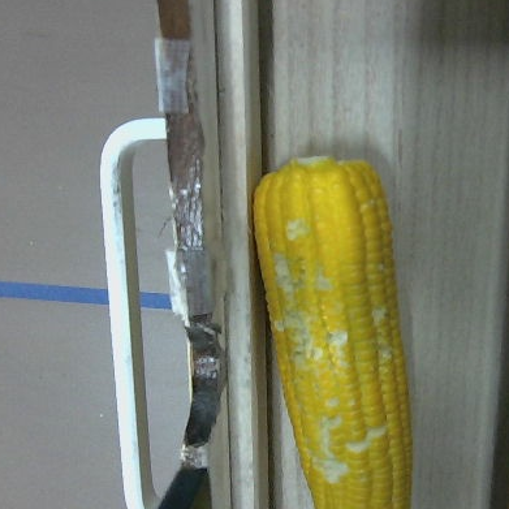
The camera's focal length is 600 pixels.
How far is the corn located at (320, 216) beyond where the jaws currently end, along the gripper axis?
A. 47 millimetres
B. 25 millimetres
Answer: A
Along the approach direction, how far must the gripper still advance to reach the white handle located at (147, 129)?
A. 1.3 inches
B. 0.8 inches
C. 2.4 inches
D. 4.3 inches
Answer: C
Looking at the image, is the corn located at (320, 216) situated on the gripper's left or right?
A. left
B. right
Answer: A
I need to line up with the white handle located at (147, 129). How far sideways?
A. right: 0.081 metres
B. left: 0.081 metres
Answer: B
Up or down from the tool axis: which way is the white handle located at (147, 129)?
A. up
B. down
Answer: A
